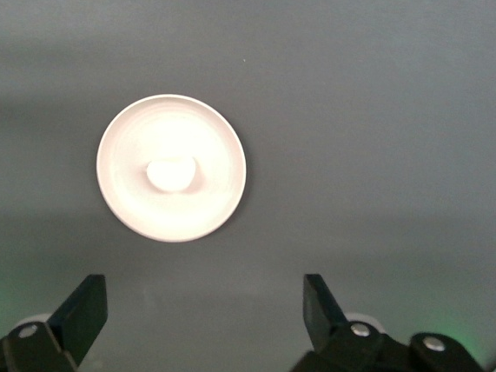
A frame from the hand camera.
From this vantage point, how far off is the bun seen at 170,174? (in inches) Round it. Approximately 17 inches.
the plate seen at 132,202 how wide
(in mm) roughly 196 millimeters
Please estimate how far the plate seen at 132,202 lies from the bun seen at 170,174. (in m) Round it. It comes to 0.08 meters.
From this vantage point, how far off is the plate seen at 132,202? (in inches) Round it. Roughly 18 inches from the viewpoint.
